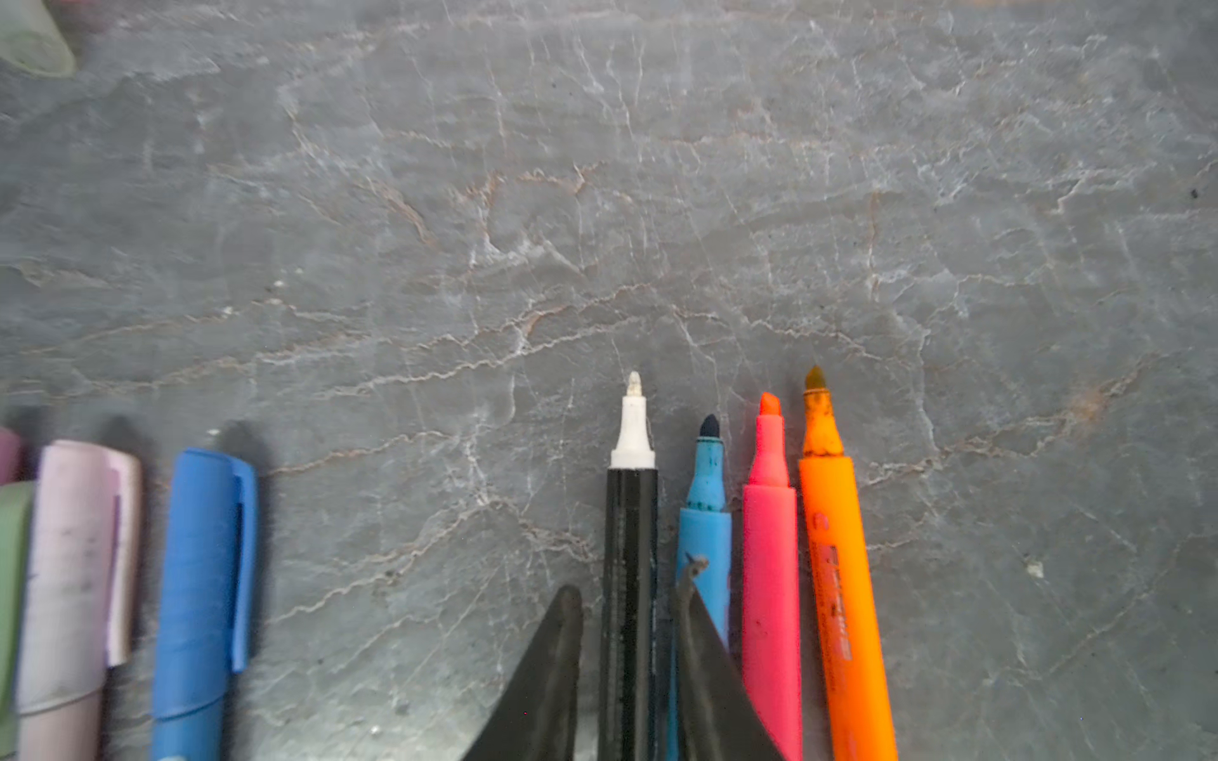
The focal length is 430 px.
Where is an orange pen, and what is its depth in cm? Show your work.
Location: (856, 685)
Endpoints: (813, 570), (867, 561)
Size in pixels = sqrt((867 - 813)**2 + (570 - 561)**2) = 55 px
Actual size ~ 1.4 cm
Depth = focal length * actual size / size in pixels = 430 * 1.4 / 55 = 10.9 cm
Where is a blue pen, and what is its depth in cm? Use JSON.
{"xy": [213, 493], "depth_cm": 11.1}
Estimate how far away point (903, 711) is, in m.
0.124
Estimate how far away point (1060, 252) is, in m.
0.165
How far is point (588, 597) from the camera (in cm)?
12.3
